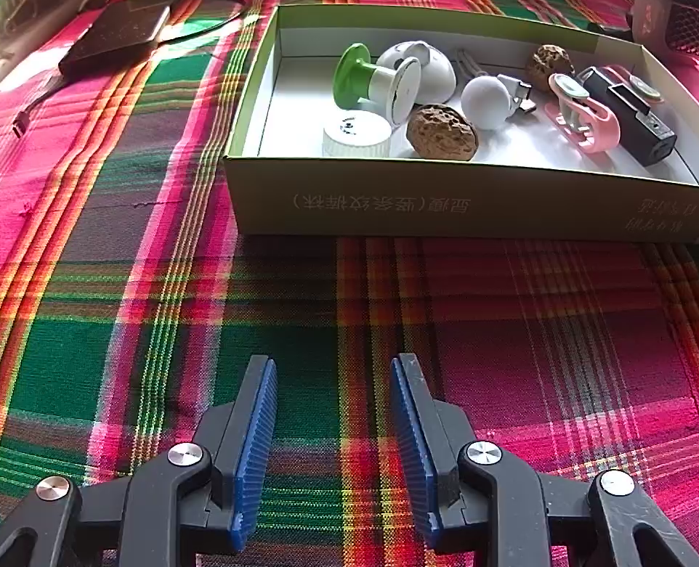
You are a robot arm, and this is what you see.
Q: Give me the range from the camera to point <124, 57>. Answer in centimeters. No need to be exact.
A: 24 cm
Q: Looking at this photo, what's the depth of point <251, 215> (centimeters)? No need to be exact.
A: 15 cm
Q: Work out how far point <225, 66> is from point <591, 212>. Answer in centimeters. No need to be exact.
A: 21 cm
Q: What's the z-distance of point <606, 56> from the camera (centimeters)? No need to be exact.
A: 23 cm
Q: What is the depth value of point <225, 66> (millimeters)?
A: 236 mm
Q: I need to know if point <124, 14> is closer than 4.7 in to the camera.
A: nope
